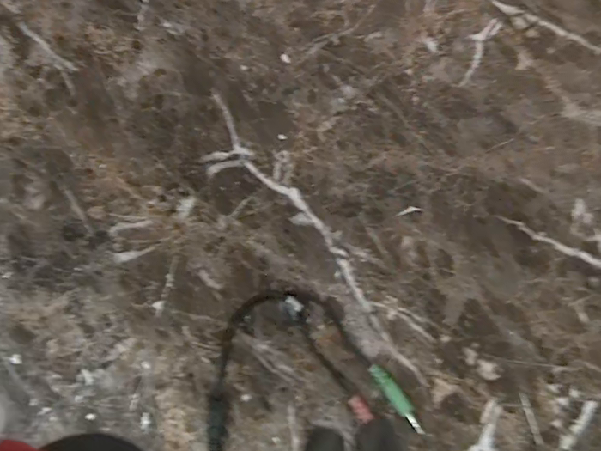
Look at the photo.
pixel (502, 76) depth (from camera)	43.7 cm
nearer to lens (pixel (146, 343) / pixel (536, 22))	pixel (146, 343)
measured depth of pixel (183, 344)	37.0 cm
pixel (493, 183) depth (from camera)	41.9 cm
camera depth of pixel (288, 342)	37.9 cm
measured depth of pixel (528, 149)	42.9 cm
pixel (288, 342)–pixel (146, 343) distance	8.5 cm
